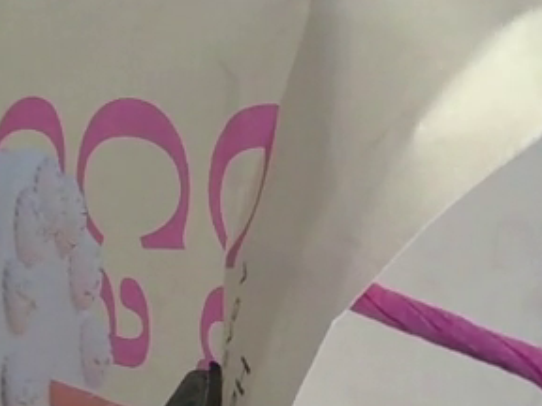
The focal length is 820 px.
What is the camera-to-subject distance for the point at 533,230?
201 millimetres

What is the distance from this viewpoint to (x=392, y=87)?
0.104 m

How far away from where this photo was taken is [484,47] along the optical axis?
10.5 centimetres

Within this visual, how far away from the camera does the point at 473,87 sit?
0.104 meters

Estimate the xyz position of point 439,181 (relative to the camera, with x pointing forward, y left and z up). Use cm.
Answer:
(10.2, -2.1, 0.2)

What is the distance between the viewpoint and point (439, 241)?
8.20 inches

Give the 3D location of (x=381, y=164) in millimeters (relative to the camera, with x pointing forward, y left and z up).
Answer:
(100, -13, 4)

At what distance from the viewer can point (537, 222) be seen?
0.658 feet

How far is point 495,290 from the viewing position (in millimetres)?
208

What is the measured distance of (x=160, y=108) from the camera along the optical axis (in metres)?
0.146

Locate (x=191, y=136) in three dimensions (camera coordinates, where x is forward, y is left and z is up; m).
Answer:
(0.142, 0.014, 0.011)

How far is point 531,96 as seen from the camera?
10.9cm
